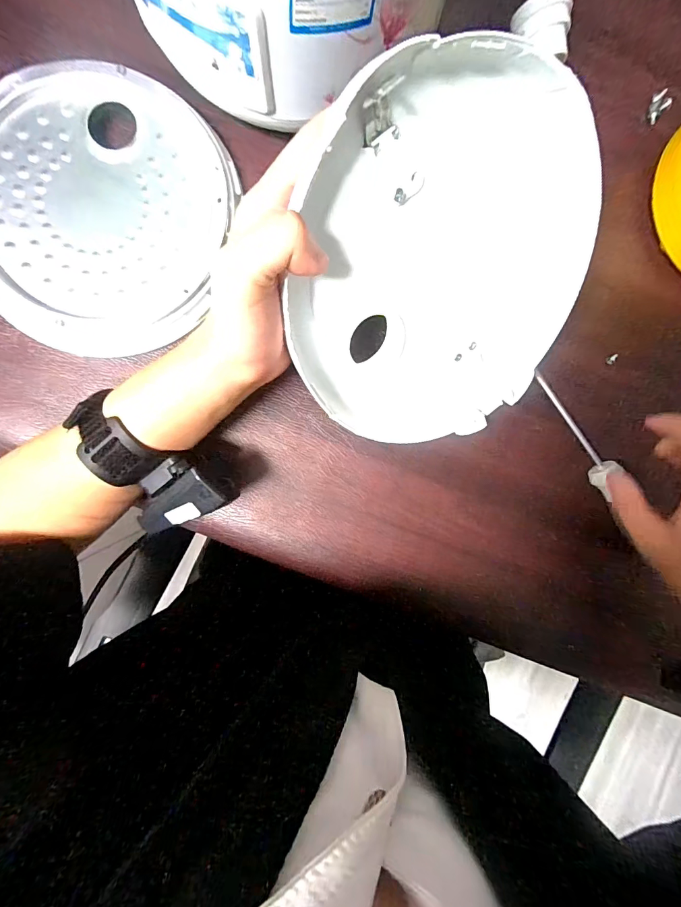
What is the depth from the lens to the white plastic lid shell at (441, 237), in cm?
24.4
